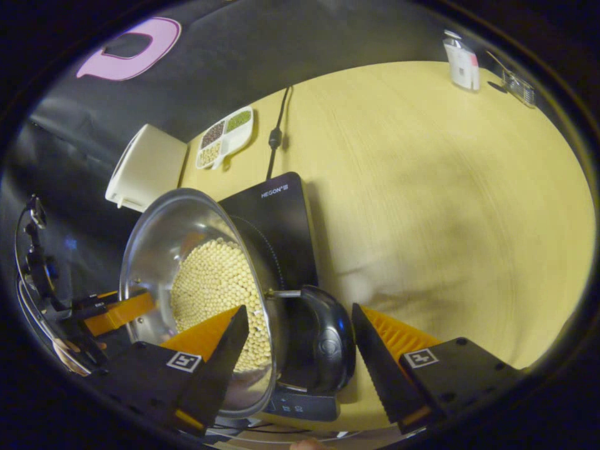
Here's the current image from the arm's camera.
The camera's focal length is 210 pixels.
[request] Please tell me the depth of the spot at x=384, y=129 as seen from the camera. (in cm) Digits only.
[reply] 23
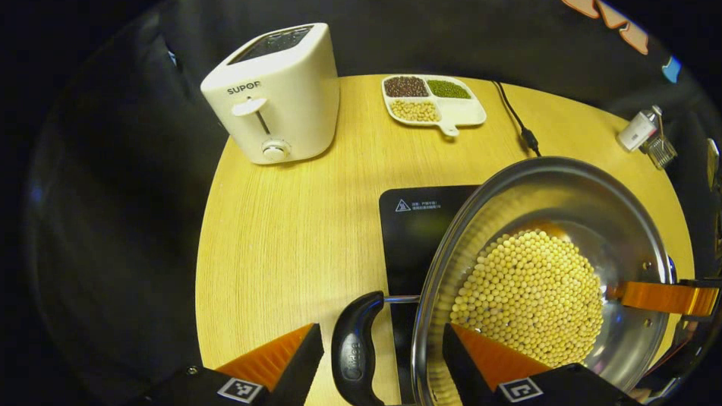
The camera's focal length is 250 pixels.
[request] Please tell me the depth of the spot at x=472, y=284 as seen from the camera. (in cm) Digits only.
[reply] 18
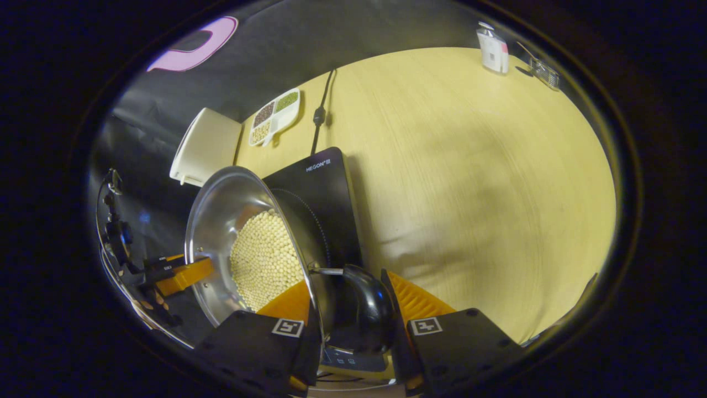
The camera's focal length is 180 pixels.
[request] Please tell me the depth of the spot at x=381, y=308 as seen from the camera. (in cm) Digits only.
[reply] 8
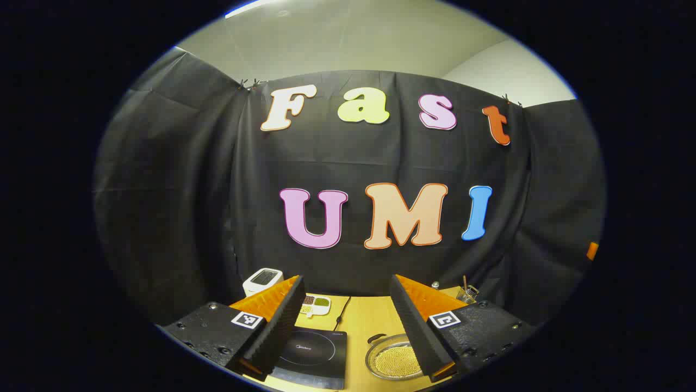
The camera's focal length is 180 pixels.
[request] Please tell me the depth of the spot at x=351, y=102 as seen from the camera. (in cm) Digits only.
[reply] 75
